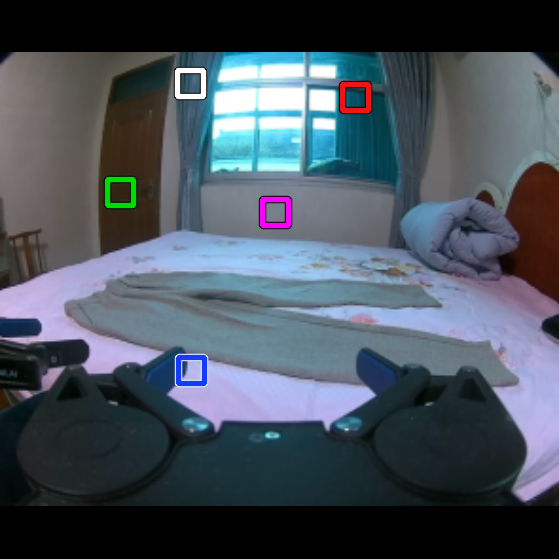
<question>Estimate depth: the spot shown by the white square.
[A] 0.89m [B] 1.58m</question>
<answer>B</answer>
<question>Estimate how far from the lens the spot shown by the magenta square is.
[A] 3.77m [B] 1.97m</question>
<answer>B</answer>
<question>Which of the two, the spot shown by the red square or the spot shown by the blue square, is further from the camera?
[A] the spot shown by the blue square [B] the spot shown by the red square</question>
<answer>B</answer>
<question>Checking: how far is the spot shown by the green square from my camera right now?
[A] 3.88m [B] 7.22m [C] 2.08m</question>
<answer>C</answer>
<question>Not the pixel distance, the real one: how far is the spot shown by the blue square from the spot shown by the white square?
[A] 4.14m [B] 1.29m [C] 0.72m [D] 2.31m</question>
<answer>D</answer>
